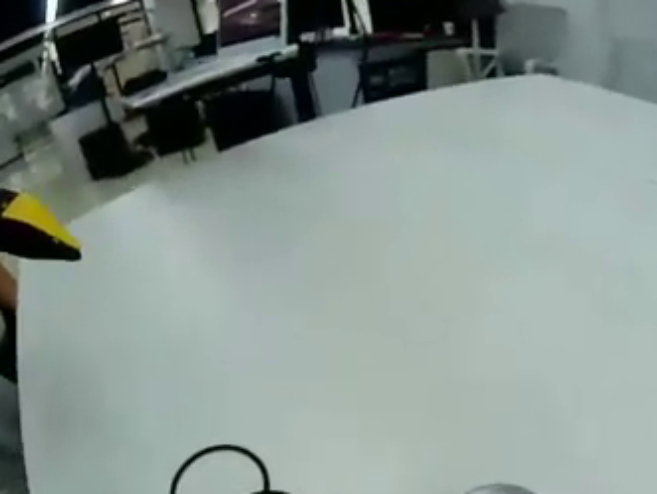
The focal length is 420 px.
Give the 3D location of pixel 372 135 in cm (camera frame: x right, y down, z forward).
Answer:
(5.6, -14.2, 52.2)

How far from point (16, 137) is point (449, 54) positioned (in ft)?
15.24

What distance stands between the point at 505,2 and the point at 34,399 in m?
2.58

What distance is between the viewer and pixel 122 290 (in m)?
0.29

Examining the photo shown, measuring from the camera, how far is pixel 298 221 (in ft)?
1.12

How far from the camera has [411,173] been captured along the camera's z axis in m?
0.40

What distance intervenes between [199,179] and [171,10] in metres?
5.37

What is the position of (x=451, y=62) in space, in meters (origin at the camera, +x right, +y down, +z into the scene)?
(0.700, -1.064, 2.159)

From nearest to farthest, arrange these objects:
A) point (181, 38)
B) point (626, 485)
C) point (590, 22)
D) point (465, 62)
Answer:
point (626, 485), point (590, 22), point (465, 62), point (181, 38)

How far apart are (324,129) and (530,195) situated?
319 millimetres

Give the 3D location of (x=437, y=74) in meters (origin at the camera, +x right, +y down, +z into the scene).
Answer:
(0.617, -0.987, 2.180)

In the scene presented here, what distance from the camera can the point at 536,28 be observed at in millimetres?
1863

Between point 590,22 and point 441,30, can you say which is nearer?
point 590,22

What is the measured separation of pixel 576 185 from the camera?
0.35 meters

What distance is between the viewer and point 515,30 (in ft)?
6.47

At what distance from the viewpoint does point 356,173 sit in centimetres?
41.5

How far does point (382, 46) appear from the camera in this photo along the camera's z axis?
1.99 metres

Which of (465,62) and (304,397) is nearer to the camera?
(304,397)

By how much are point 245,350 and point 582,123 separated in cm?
59.6

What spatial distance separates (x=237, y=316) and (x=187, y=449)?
0.09m

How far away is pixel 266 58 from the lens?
22.58 inches

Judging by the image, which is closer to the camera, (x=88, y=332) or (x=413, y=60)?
(x=88, y=332)

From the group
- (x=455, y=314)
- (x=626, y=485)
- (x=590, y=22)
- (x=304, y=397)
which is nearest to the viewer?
(x=626, y=485)
